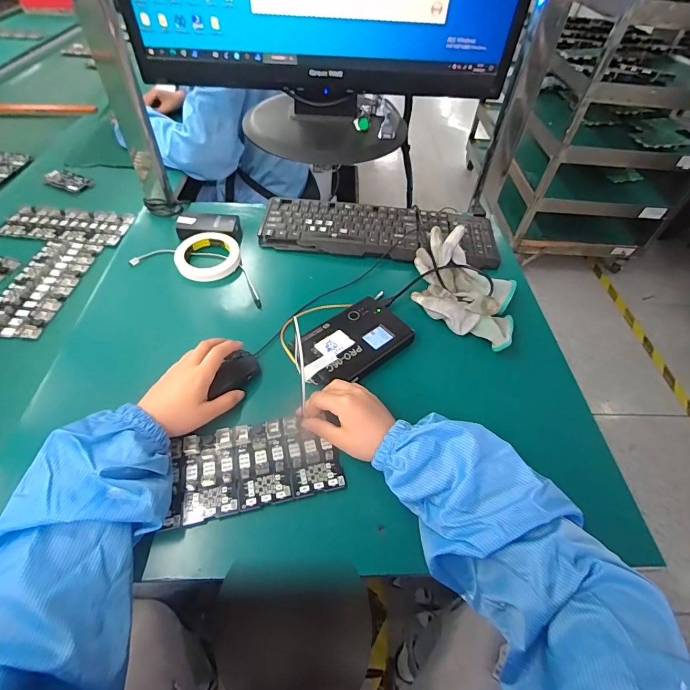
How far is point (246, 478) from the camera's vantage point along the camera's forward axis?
0.417 m

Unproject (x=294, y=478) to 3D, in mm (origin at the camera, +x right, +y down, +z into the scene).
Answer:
(-56, 148, 419)

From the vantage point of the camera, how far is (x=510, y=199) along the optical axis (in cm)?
175.1

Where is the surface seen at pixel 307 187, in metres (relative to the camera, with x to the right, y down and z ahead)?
(-0.119, -0.508, 1.219)

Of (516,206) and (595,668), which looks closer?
(595,668)

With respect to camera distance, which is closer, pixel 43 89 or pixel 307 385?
pixel 307 385

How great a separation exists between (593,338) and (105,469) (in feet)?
6.407

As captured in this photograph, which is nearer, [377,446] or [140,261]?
[377,446]

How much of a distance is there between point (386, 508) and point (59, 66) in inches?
73.60

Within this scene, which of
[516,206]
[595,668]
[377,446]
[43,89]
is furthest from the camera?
[516,206]

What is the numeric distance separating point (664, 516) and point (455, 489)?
4.321ft

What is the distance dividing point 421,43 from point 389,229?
0.897ft

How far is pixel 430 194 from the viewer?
2197mm

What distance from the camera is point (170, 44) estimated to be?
19.52 inches

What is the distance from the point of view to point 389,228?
701 millimetres

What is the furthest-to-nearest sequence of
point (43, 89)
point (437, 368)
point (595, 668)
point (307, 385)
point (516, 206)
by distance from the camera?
point (516, 206)
point (43, 89)
point (437, 368)
point (307, 385)
point (595, 668)

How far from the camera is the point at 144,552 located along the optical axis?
0.372 m

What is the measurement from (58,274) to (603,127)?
6.685 ft

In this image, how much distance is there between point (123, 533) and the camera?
1.156 feet

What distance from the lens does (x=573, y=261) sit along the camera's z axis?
6.392ft

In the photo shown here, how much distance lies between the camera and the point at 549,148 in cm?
148.7

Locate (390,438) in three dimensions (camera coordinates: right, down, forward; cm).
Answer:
(4.8, 9.8, 39.3)

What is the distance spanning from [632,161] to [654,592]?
1.851 metres
